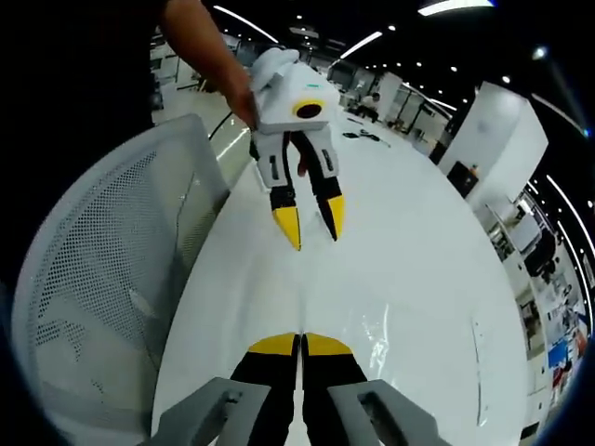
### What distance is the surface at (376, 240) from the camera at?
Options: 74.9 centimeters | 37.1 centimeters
37.1 centimeters

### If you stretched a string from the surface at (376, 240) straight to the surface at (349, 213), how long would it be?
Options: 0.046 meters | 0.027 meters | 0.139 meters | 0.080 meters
0.080 meters

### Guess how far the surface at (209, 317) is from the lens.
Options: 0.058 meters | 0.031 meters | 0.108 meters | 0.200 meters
0.200 meters

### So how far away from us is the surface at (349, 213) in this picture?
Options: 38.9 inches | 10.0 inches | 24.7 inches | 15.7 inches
15.7 inches

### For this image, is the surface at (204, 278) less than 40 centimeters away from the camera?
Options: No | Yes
Yes

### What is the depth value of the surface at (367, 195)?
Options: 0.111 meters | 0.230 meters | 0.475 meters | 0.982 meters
0.475 meters

